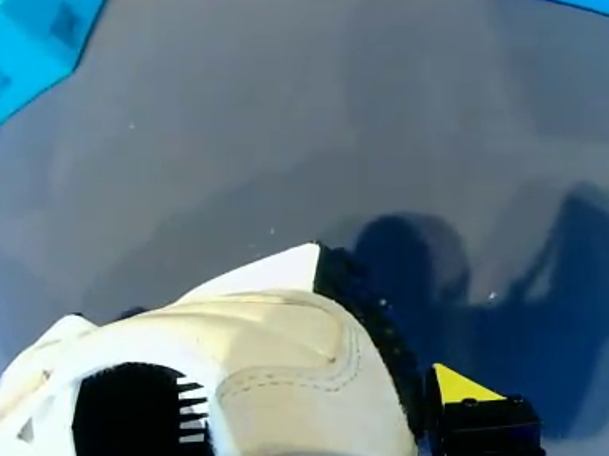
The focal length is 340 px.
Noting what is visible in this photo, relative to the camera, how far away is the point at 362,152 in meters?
0.198

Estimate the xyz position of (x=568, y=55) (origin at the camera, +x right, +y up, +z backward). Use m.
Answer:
(0.194, 0.146, -0.178)

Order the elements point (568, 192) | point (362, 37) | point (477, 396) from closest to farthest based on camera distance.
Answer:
point (477, 396), point (568, 192), point (362, 37)

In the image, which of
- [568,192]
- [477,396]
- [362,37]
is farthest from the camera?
[362,37]

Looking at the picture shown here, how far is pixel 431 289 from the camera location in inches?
7.12

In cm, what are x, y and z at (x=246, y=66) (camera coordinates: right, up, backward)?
(-4.9, 11.5, -22.3)

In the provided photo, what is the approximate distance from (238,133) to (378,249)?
0.119 meters

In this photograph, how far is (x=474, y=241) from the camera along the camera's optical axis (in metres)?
0.179

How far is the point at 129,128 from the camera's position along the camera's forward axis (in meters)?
0.238

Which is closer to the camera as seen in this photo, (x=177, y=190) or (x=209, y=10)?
(x=177, y=190)

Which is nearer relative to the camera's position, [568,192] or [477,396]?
[477,396]

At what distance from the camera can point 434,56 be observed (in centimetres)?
19.8

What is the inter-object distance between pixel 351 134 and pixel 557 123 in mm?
145

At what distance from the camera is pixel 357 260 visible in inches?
7.35

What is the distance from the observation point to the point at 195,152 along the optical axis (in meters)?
0.221

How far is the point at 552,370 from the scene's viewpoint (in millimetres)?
158

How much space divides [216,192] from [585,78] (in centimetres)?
28.7

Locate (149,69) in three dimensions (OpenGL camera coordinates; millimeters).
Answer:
(-143, 131, -244)

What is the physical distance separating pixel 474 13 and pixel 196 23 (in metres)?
0.226

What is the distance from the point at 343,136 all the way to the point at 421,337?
0.428 ft

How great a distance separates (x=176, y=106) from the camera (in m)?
0.231

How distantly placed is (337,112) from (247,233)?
9.3 centimetres

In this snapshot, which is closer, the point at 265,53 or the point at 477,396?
the point at 477,396
